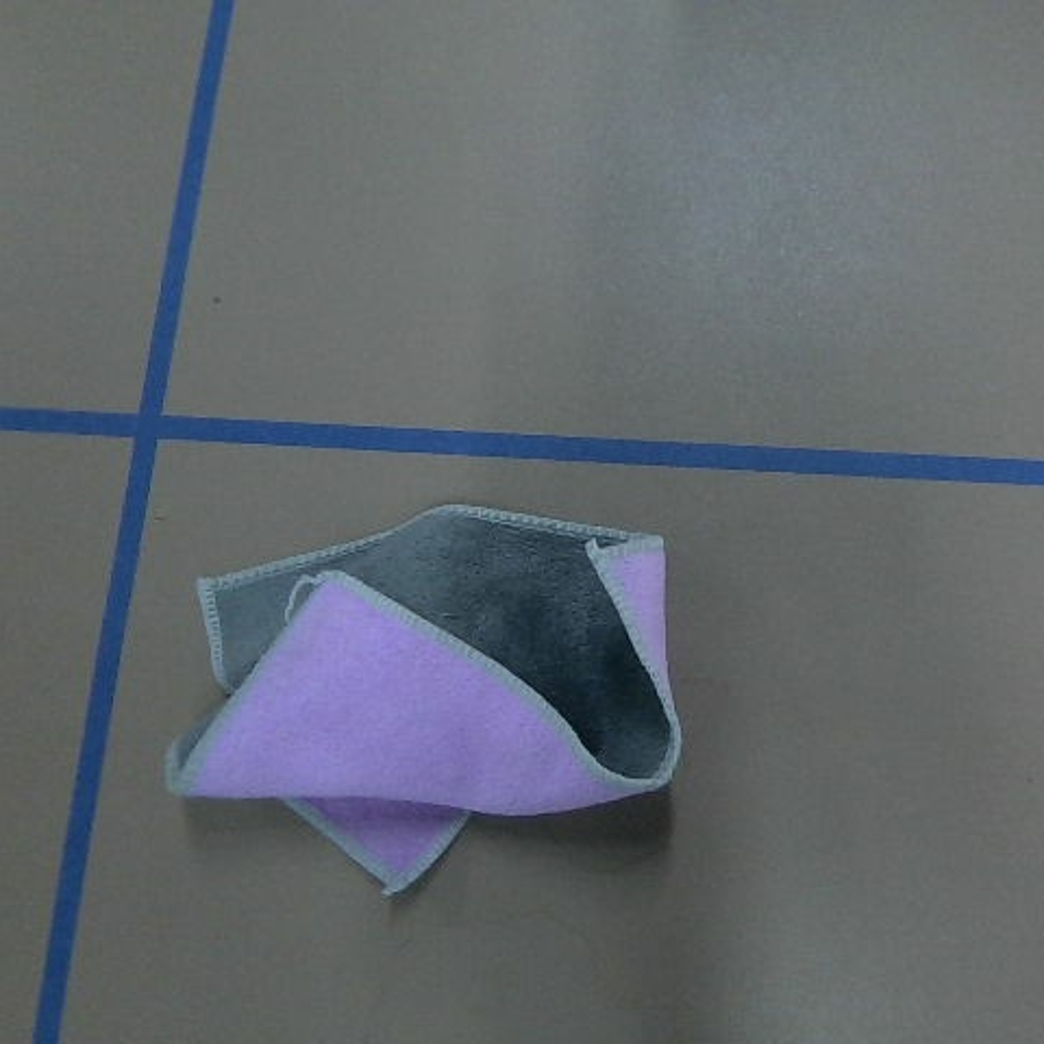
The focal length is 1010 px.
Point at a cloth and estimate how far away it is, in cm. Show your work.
Position in the image: (464, 662)
Opposite edges: (168, 775), (663, 625)
Size in pixels = √((663 − 168)² + (775 − 625)²) = 517 px
Physical size ≈ 18.5 cm
Depth = focal length × physical size ÷ size in pixels = 1010 × 18.5 ÷ 517 = 36.1 cm
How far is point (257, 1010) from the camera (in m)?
0.376
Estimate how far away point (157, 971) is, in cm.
38.1
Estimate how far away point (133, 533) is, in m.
0.413
